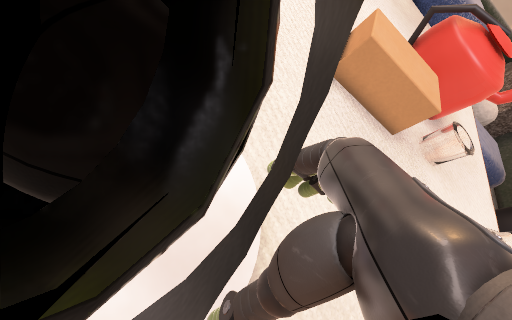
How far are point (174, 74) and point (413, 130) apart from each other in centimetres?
80.1

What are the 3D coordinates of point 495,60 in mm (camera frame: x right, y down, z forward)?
(586, -243, 650)

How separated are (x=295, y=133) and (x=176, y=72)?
0.035 ft

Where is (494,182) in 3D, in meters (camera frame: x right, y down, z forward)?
(1.355, 0.128, 1.510)

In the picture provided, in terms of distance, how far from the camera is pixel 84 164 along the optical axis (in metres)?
0.04

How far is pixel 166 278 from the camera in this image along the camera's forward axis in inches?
9.84

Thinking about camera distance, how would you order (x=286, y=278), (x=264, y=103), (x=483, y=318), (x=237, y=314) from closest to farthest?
(x=483, y=318)
(x=286, y=278)
(x=237, y=314)
(x=264, y=103)

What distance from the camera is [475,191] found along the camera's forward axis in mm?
783

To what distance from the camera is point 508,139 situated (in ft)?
6.80

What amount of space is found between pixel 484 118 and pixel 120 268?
7.760ft

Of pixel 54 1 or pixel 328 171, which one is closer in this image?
pixel 54 1

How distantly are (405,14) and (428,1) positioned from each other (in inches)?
10.77

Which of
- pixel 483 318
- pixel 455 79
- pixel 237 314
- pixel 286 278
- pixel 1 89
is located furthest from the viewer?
pixel 455 79

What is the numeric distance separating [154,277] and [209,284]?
0.26 meters

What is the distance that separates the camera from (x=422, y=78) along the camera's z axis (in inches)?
21.68

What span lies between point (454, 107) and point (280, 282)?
846 mm

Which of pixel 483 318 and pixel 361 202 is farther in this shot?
pixel 361 202

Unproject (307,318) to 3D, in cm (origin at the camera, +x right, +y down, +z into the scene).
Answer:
(6.1, 18.9, 31.7)

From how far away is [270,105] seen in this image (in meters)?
0.42

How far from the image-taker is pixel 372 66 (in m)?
0.52

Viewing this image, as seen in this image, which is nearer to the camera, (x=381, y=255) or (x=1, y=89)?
(x=1, y=89)

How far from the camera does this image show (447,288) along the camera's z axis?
61mm

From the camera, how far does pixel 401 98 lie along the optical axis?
1.800 feet
